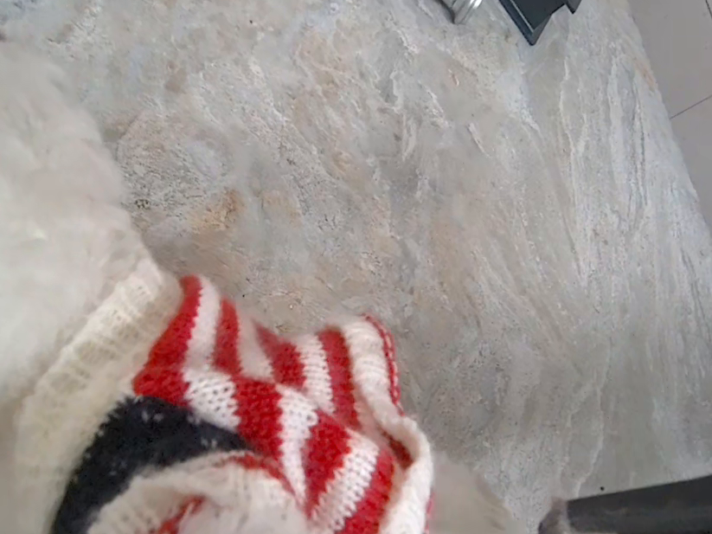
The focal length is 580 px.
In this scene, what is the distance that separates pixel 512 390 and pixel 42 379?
311 millimetres

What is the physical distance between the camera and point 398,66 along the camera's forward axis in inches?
15.66

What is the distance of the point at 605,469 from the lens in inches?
15.84

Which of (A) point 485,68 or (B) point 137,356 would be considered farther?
(A) point 485,68

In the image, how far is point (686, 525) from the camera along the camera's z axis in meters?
0.14

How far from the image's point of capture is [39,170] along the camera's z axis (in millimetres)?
112

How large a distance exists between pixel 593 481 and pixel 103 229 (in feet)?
1.21

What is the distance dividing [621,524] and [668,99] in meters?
0.69

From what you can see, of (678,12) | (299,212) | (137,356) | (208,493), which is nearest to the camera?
(208,493)

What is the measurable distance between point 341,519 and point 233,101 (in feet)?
0.76

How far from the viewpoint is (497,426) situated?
1.145ft

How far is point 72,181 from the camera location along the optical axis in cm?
11.6

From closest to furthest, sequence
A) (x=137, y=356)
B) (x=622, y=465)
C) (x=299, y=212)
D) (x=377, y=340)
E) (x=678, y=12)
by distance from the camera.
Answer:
1. (x=137, y=356)
2. (x=377, y=340)
3. (x=299, y=212)
4. (x=622, y=465)
5. (x=678, y=12)

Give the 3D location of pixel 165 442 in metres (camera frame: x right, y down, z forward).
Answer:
(-0.034, 0.029, 0.096)

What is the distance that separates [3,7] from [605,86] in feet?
1.68

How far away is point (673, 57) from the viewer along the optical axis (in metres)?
0.72

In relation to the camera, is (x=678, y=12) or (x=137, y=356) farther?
(x=678, y=12)

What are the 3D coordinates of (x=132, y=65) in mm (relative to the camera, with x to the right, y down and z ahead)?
(-105, -85, 268)

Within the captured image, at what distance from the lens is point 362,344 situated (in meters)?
0.15

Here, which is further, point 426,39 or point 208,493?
point 426,39

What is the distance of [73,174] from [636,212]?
20.71 inches

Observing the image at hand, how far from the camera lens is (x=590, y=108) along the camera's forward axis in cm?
55.5

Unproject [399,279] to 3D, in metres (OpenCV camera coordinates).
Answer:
(0.022, 0.009, 0.335)
